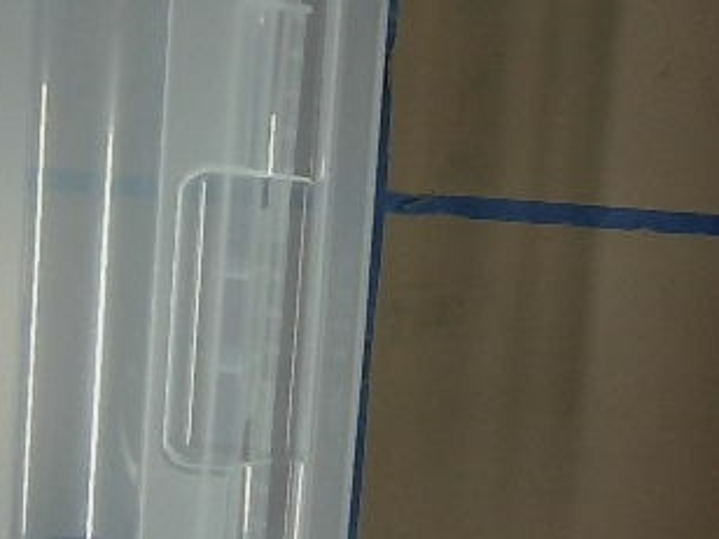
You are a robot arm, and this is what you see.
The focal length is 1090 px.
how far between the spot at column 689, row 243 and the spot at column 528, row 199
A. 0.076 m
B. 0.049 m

A

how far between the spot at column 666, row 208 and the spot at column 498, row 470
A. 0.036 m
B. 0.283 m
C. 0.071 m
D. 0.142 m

D

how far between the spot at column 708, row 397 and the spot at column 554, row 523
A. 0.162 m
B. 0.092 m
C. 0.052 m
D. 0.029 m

B

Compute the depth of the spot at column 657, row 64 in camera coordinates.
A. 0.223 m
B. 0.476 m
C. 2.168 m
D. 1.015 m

B

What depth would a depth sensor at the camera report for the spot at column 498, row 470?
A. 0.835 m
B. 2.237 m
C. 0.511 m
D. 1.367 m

C

